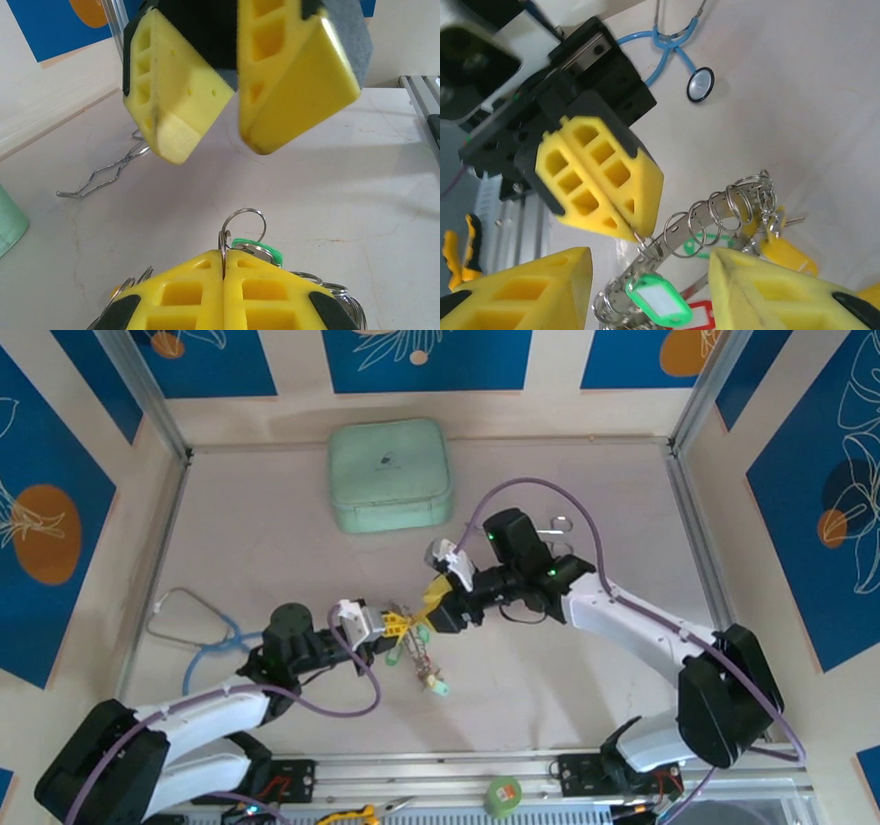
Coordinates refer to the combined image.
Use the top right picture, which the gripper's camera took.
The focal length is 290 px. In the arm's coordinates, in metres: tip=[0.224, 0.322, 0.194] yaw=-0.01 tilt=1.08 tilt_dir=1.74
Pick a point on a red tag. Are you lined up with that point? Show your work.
Red tag: pixel (703, 319)
Where the gripper would land if lowered vertically: (717, 314)
Offset right in the image: about -0.012 m
Offset up in the image: about -0.004 m
Image right, in the arm's axes = (cos(yaw), sin(yaw)) = (cos(-0.01), sin(-0.01)) = (1.000, -0.010)
Image up, in the arm's axes = (-sin(yaw), cos(yaw)) = (0.010, 1.000)
Move = offset right * image right + offset up * image up = -0.012 * (1.000, -0.010) + (-0.004) * (0.010, 1.000) = (-0.012, -0.004) m
New position = tip + move = (0.224, 0.322) + (-0.012, -0.004) = (0.212, 0.318) m
Distance to move = sqrt((-0.012)^2 + (-0.004)^2) = 0.013 m
Lined up (within 0.02 m)? 0.013 < 0.02, so yes
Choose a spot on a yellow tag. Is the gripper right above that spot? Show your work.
Yellow tag: pixel (786, 254)
Where the gripper would land if lowered vertically: (717, 314)
Offset right in the image: about 0.064 m
Offset up in the image: about 0.044 m
Image right, in the arm's axes = (cos(yaw), sin(yaw)) = (cos(-0.01), sin(-0.01)) = (1.000, -0.010)
Image up, in the arm's axes = (-sin(yaw), cos(yaw)) = (0.010, 1.000)
Move = offset right * image right + offset up * image up = 0.064 * (1.000, -0.010) + 0.044 * (0.010, 1.000) = (0.064, 0.043) m
New position = tip + move = (0.224, 0.322) + (0.064, 0.043) = (0.288, 0.365) m
Distance to move = sqrt(0.064^2 + 0.043^2) = 0.077 m
Lined up (within 0.02 m)? 0.077 >= 0.02, so no
